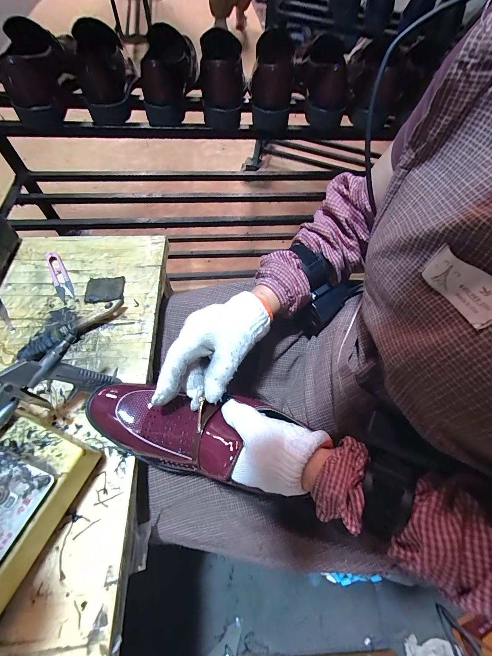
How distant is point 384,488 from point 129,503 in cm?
26.5

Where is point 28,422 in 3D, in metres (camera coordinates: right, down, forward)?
(-0.226, 0.099, 0.286)

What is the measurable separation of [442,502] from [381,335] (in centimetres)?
12.8

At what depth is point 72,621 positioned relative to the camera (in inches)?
10.10

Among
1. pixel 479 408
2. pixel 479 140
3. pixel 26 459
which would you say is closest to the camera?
pixel 479 408

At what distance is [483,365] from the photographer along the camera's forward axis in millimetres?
150

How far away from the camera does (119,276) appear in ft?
1.485

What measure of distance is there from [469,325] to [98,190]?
103.7 centimetres

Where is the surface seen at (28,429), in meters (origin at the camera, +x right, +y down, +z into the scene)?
(-0.224, 0.104, 0.283)

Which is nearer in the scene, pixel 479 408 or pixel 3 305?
pixel 479 408

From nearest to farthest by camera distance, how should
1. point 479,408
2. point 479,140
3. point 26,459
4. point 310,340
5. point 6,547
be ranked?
point 479,408, point 479,140, point 6,547, point 26,459, point 310,340

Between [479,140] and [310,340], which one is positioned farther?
[310,340]

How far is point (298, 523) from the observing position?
0.290 m

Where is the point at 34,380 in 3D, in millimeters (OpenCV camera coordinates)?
(-218, 54, 283)

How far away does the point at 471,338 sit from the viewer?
0.158 meters

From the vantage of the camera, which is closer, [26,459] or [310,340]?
[26,459]

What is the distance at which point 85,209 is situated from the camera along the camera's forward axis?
2.625 feet

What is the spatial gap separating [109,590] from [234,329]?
0.285 m

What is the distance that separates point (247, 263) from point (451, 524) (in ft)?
3.361

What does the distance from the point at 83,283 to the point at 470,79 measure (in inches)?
19.32

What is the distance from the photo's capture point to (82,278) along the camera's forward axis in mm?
449

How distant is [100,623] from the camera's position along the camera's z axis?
0.844ft

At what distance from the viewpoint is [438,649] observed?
61.1 centimetres
